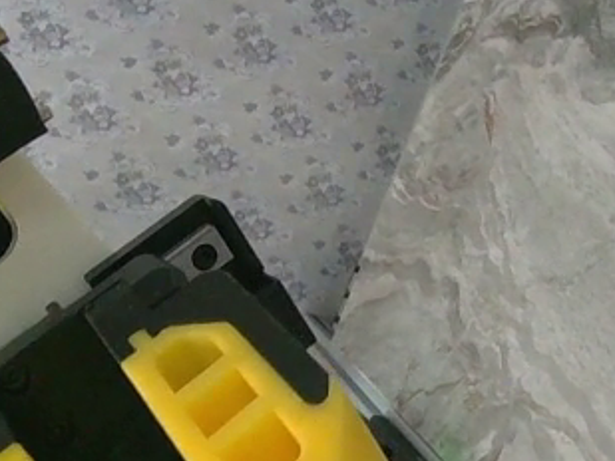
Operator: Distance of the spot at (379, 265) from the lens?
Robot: Close to 29.8 inches.
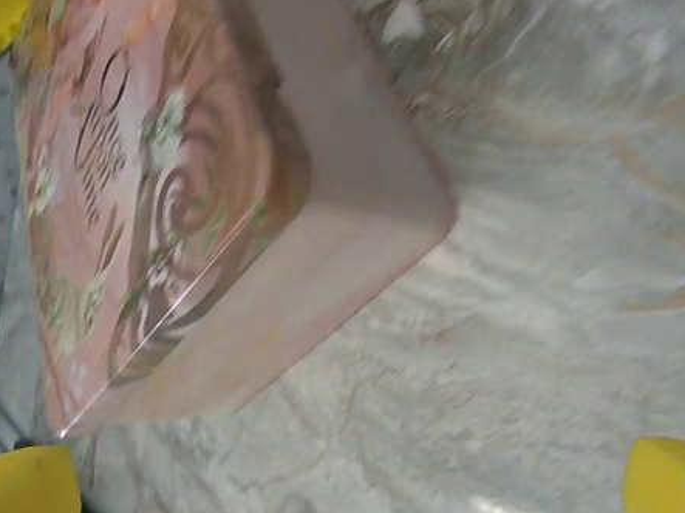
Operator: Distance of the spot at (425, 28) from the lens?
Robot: Close to 9.2 inches.
